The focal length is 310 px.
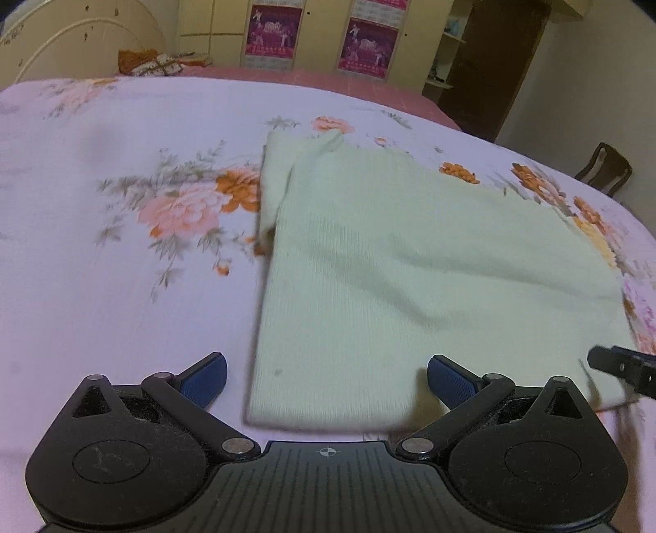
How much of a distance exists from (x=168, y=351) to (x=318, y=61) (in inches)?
99.07

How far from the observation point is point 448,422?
71 millimetres

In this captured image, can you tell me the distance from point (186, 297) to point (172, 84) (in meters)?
0.423

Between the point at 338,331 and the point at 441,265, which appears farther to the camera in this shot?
the point at 441,265

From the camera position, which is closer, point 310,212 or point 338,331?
point 338,331

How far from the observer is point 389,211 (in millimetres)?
242

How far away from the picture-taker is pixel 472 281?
0.215 meters

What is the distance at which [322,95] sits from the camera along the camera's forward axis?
0.419 meters

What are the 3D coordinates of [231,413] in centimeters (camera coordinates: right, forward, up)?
(-4.5, 12.8, -6.0)

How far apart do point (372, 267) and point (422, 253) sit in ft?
0.167

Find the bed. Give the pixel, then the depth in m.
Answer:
[103, 287], 0.150 m

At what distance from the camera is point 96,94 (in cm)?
30.7

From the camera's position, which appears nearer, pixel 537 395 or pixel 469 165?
pixel 537 395

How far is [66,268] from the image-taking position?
14.9cm

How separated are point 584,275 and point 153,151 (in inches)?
18.74

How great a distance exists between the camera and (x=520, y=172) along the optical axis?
16.84 inches

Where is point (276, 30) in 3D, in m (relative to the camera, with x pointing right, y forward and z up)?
(-0.395, 1.716, 1.919)

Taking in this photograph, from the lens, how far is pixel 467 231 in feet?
0.831
